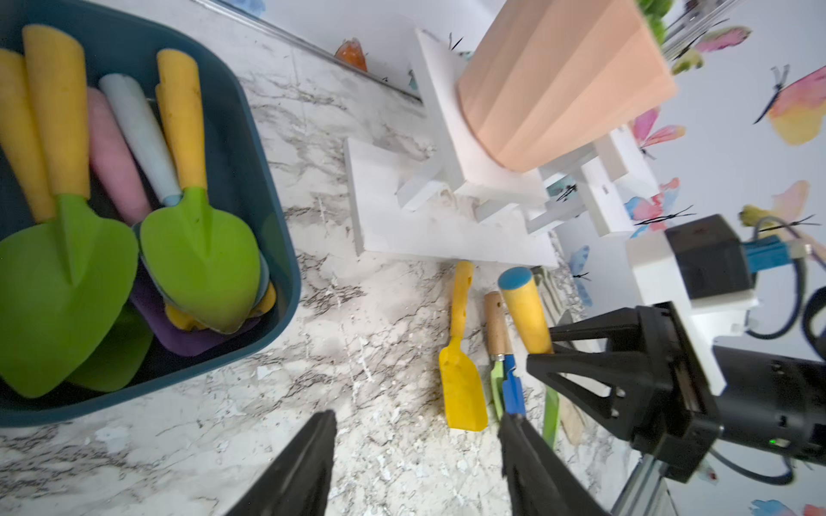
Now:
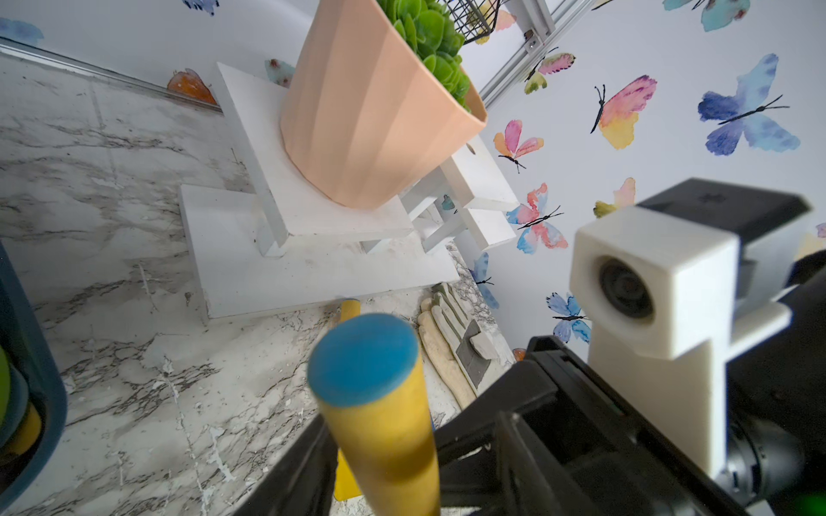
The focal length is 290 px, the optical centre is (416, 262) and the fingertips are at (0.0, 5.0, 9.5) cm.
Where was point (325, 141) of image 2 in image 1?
[510, 99]
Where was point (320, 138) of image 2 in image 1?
[505, 96]
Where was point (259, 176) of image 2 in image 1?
[443, 128]
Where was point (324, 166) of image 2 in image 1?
[500, 124]
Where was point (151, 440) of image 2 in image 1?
[324, 332]
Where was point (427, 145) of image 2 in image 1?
[614, 108]
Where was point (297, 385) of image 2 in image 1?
[417, 324]
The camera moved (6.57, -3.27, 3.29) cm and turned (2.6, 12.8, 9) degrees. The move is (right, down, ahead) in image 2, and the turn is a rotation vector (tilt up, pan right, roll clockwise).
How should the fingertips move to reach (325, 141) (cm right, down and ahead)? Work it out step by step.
In image 1: (510, 99)
Lens distortion: small
With the camera's turn undone = (510, 99) rotated by (-2.6, -12.8, -9) degrees = (417, 114)
Disparity in x = 417 - 325 = 92 px
Pixels from centre = 417 - 416 = 1 px
Depth = (focal length · move right - pixels from centre · move ahead) / disparity = (290 · 6.57 - 1 · 3.29) / 92 = (1905.3 - 3.29) / 92 = 1902.01 / 92 = 20.7 cm
Right of the camera ≈ -6.6 cm
Down from the camera ≈ -8.2 cm
Offset = (right, down, depth) - fingertips = (-6.6, -8.2, 20.7) - (0.0, 5.0, 9.5) = (-6.6, -13.2, 11.2) cm
Between the fingers? no
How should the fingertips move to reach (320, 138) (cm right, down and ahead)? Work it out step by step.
In image 1: (505, 96)
Lens distortion: small
With the camera's turn undone = (505, 96) rotated by (-2.6, -12.8, -9) degrees = (412, 112)
Disparity in x = 412 - 320 = 92 px
Pixels from centre = 412 - 416 = -4 px
Depth = (focal length · move right - pixels from centre · move ahead) / disparity = (290 · 6.57 - (-4) · 3.29) / 92 = (1905.3 - (-13.16)) / 92 = 1918.46 / 92 = 20.9 cm
Right of the camera ≈ -7.0 cm
Down from the camera ≈ -8.4 cm
Offset = (right, down, depth) - fingertips = (-7.0, -8.4, 20.9) - (0.0, 5.0, 9.5) = (-7.0, -13.4, 11.4) cm
Between the fingers? no
